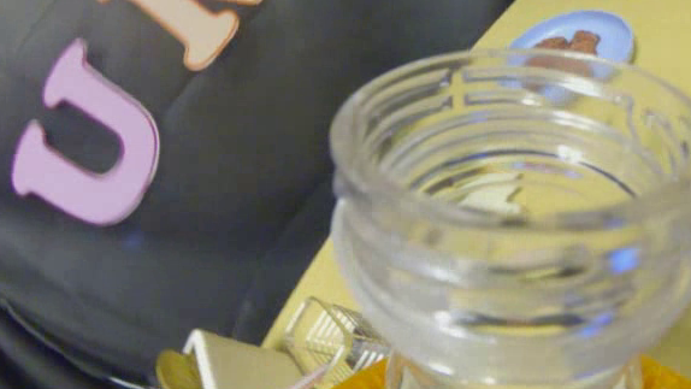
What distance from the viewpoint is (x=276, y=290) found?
0.790m

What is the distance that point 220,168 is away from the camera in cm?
69.2

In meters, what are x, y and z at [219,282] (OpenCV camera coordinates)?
(-0.267, 0.188, 0.749)

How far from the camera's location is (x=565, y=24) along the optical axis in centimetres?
42.8

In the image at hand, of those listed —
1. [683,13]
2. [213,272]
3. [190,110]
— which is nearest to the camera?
[683,13]

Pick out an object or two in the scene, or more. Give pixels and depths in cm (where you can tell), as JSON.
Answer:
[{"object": "blue round coaster", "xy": [612, 39], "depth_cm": 36.1}, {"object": "gold cap", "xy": [182, 385]}, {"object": "clear plastic bottle", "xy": [521, 231]}]

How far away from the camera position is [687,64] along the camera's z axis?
27.5cm

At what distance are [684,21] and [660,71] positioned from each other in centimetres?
10.9

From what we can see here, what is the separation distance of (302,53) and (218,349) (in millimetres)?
541

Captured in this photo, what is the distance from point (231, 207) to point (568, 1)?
2.312 ft

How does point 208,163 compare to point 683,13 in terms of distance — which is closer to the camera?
point 683,13

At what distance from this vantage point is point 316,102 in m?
0.705

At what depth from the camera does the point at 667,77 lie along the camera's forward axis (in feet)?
0.955

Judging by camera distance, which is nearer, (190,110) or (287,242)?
(190,110)

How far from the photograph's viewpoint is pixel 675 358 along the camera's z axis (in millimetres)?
175

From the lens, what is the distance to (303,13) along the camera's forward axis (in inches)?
25.29

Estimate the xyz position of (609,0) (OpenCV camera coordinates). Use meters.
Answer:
(0.348, -0.341, 0.417)

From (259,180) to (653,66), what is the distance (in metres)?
0.647
